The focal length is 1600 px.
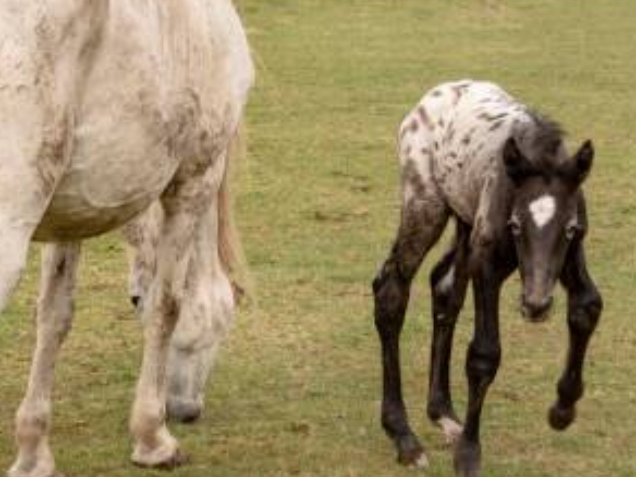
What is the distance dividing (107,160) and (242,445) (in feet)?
5.53

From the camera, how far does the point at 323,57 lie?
18.1 m

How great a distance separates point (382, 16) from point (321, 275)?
1361 cm

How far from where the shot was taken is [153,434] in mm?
5903

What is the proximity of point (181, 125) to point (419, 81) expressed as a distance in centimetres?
1110

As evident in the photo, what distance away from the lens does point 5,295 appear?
4.52 meters

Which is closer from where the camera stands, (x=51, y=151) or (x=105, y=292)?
(x=51, y=151)

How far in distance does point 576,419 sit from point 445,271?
78 centimetres

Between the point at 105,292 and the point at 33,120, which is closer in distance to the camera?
the point at 33,120

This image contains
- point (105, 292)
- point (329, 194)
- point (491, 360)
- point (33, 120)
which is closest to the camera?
point (33, 120)

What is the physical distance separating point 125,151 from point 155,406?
47.8 inches

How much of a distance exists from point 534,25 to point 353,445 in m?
15.5

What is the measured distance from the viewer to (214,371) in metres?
7.19

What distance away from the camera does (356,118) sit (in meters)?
14.1

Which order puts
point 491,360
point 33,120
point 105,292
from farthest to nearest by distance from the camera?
point 105,292
point 491,360
point 33,120

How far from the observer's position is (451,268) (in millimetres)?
6440

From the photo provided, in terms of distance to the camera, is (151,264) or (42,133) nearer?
(42,133)

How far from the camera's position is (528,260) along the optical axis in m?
5.20

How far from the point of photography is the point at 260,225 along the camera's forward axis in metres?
10.1

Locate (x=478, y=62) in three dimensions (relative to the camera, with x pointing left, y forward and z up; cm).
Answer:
(-176, 1774, 195)

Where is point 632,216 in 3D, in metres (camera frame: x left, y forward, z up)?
(-2.01, 10.40, 0.14)

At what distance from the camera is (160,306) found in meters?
5.80

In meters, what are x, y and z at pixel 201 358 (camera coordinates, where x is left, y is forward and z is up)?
(0.47, 6.45, -0.48)
